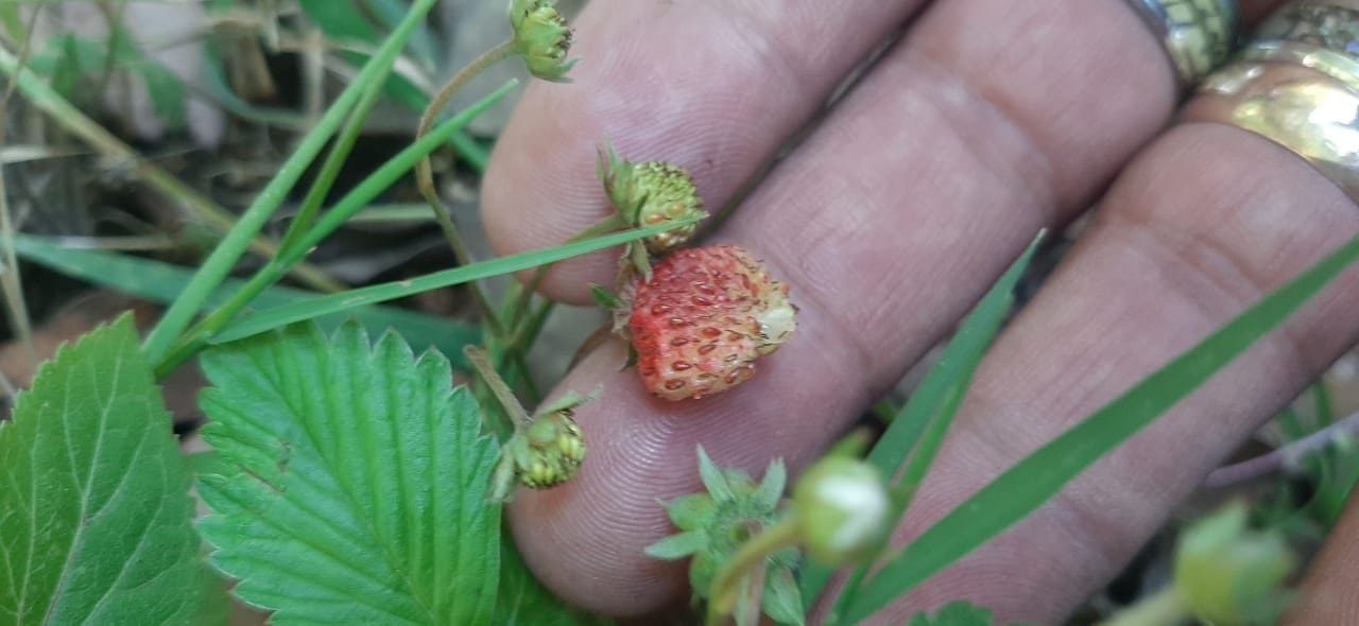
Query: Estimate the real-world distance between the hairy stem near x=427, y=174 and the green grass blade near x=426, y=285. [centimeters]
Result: 1.1 centimeters
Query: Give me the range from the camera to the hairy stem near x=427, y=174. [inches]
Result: 5.2 inches
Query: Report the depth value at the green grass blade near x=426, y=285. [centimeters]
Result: 12.7 centimeters
